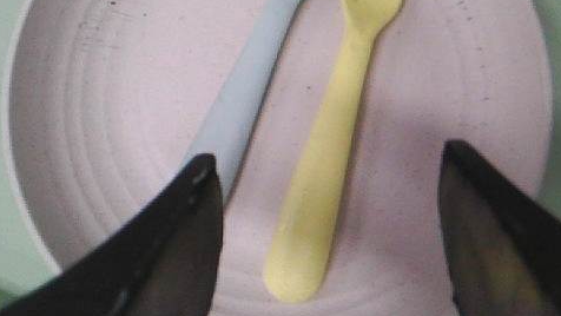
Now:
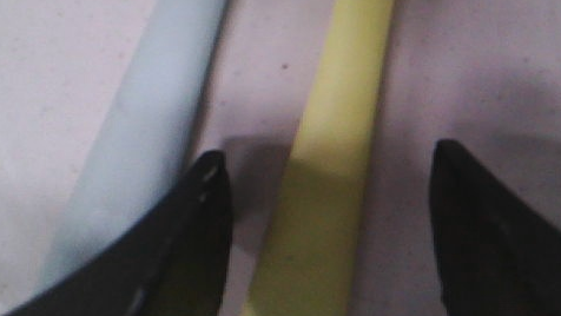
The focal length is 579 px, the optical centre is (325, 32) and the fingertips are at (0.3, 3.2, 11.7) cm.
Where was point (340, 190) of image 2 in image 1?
[337, 154]
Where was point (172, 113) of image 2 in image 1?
[248, 107]
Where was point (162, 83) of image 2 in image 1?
[243, 89]
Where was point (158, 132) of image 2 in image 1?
[239, 116]
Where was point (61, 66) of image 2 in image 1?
[188, 79]
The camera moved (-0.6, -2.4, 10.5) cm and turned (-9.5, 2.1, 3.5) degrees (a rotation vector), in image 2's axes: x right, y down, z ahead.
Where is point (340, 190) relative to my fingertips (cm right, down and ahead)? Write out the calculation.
In image 1: (337, 154)
Lens distortion: small
Without the rotation = (337, 154) rotated by (9.5, -2.1, -3.5) degrees = (320, 56)
Shift in y = 56 - 190 = -134 px
Pixels from centre = 56 - 32 = 24 px
Depth = (focal length * move down - pixels from centre * move ahead) / shift = (579 * (-2.4) - 24 * 10.5) / (-134) = (-1389.6 - 252) / (-134) = -1641.6 / (-134) = 12.3 cm
Right of the camera = (x - centre x) * depth / focal length = (340 - 325) * 12.3 / 579 = 0.3 cm
Down from the camera = (y - centre y) * depth / focal length = (190 - 32) * 12.3 / 579 = 3.4 cm
Offset = (right, down, depth) - fingertips = (0.3, 3.4, 12.3) - (0.3, 3.2, 11.7) = (0.0, 0.2, 0.6) cm
Would closing now pinch that exact spot? yes
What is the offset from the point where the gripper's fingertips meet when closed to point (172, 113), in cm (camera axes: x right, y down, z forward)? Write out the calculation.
In image 1: (248, 107)
Lens distortion: small
Without the rotation = (248, 107) rotated by (9.5, -2.1, -3.5) degrees = (229, 16)
Shift in y = 16 - 113 = -97 px
Pixels from centre = 16 - 32 = -16 px
Depth = (focal length * move down - pixels from centre * move ahead) / shift = (579 * (-2.4) - (-16) * 10.5) / (-97) = (-1389.6 - (-168)) / (-97) = -1221.6 / (-97) = 12.6 cm
Right of the camera = (x - centre x) * depth / focal length = (172 - 325) * 12.6 / 579 = -3.3 cm
Down from the camera = (y - centre y) * depth / focal length = (113 - 32) * 12.6 / 579 = 1.8 cm
Offset = (right, down, depth) - fingertips = (-3.3, 1.8, 12.6) - (0.3, 3.2, 11.7) = (-3.6, -1.4, 0.9) cm
Would closing now pinch that exact spot? maybe
